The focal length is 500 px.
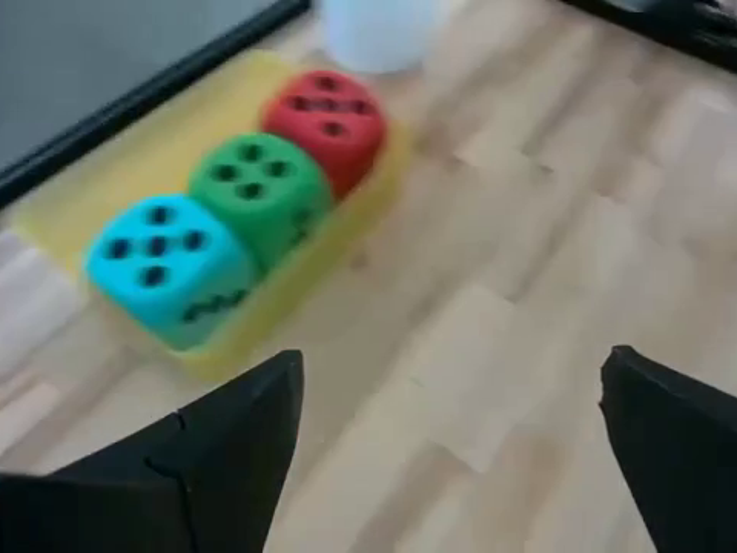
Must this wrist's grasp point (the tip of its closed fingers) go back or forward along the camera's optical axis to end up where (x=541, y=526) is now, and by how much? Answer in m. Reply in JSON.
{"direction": "forward", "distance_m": 0.201}

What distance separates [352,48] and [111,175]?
0.884 feet

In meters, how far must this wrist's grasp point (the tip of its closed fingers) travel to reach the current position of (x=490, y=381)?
0.269

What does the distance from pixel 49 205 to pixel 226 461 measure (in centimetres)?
40.5

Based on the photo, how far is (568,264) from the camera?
0.416 metres

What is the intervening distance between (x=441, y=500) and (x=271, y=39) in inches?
20.46

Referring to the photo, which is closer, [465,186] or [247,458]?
[247,458]

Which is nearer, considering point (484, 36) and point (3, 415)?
point (3, 415)

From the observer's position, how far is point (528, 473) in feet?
1.071

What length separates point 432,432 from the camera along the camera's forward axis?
34.3 cm

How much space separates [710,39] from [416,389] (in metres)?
0.559

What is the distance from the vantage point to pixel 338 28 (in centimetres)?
51.4

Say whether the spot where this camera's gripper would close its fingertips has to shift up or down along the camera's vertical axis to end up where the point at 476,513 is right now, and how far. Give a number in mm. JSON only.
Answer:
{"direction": "down", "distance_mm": 133}

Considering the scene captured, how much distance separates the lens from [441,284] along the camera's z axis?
15.96 inches

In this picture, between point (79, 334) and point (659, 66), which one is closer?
point (79, 334)

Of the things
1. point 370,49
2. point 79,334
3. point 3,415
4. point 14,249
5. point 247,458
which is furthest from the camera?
point 370,49

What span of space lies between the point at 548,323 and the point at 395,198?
173 millimetres

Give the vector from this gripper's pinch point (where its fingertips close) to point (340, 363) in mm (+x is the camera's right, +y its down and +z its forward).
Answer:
(-38, 44, 262)

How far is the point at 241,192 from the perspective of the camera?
35.1cm

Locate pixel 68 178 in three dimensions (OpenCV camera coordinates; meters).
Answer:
(-0.241, -0.078, 0.415)

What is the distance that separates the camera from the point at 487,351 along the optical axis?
1.227ft

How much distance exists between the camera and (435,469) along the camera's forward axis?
0.330 meters

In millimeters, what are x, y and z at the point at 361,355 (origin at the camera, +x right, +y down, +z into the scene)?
(-4, 59, 374)

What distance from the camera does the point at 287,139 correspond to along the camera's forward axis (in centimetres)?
37.8

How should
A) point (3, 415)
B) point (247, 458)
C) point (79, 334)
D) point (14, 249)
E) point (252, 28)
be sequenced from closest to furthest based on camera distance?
point (247, 458) → point (3, 415) → point (79, 334) → point (14, 249) → point (252, 28)

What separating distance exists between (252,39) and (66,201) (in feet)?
0.935

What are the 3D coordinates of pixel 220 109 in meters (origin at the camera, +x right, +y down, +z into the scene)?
(-0.135, -0.153, 0.466)
